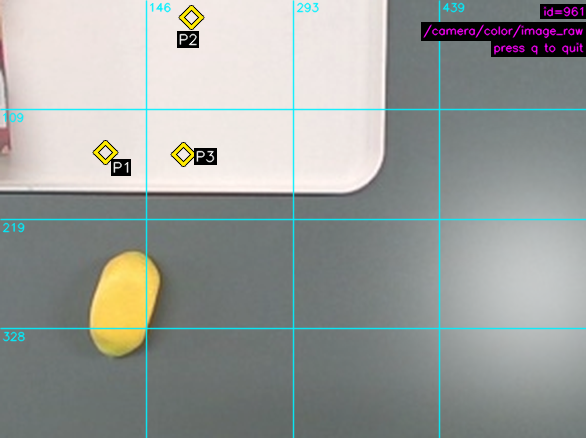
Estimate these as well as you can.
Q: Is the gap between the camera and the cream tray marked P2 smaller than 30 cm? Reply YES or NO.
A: NO.
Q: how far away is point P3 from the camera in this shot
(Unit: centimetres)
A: 62.4 cm.
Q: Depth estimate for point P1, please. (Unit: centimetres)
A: 61.4 cm.
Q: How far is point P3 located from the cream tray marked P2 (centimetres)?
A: 10.8 cm.
